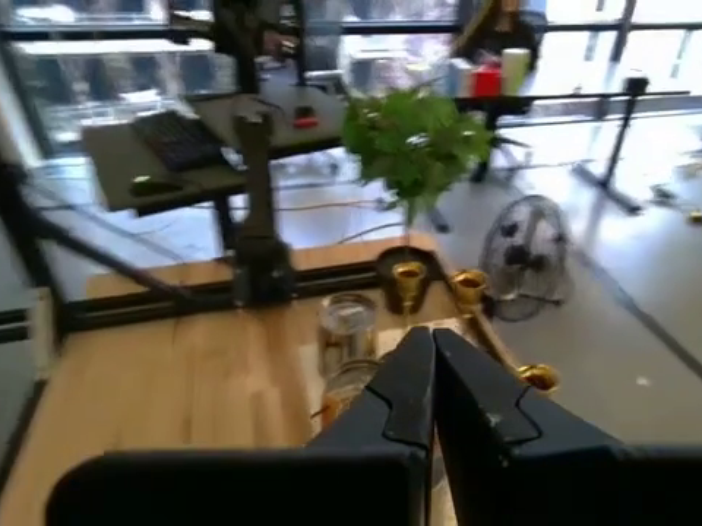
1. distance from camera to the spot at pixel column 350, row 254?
I'd say 111.4 cm.
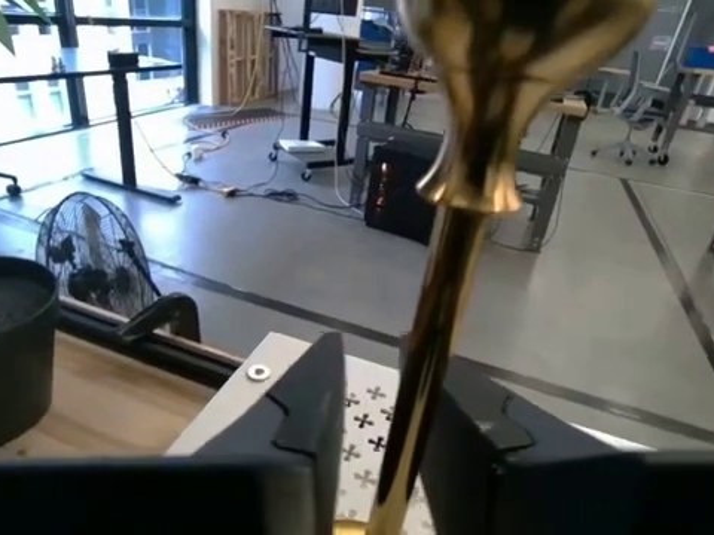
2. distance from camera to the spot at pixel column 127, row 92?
I'd say 260.7 cm.
